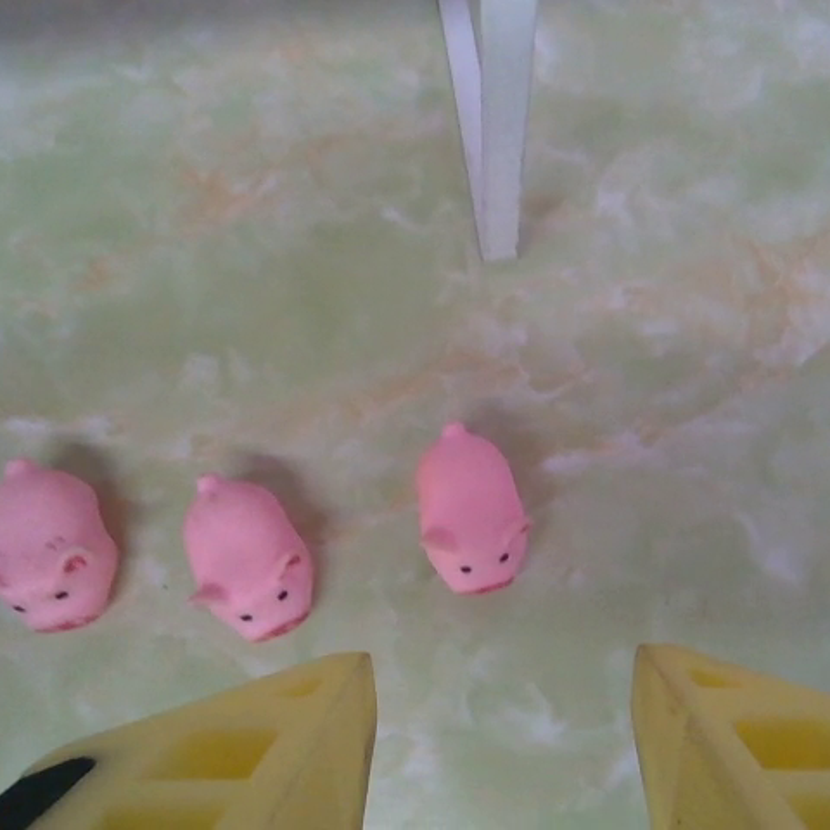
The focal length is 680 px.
Prompt: Do you know how wide the end pig @ (x=472, y=509) is?
Response: About 3.0 centimetres across.

Prompt: What is the longest measurement of the end pig @ (x=472, y=509)?
Response: I'd say 4.7 centimetres.

Prompt: What's the depth of the end pig @ (x=472, y=509) in this frame?
Response: 18.9 centimetres, roughly.

